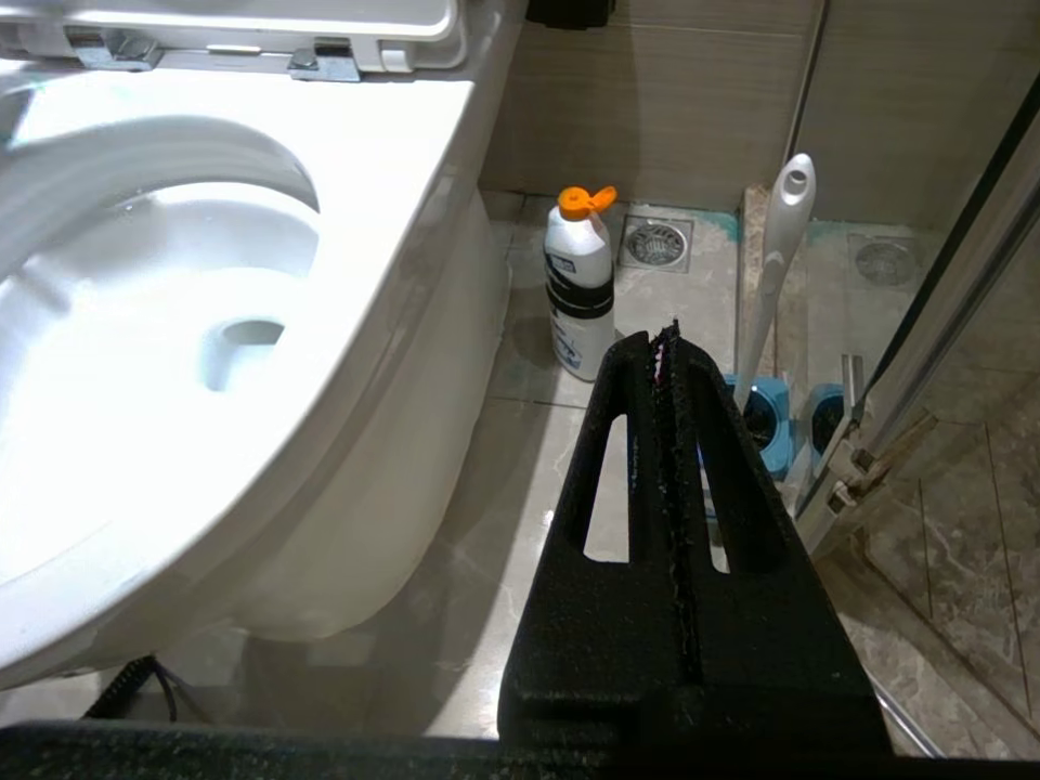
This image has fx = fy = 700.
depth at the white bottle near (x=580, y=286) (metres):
0.702
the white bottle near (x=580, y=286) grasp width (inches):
2.8
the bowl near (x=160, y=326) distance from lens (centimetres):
58.1
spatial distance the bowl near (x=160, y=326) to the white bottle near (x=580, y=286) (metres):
0.376
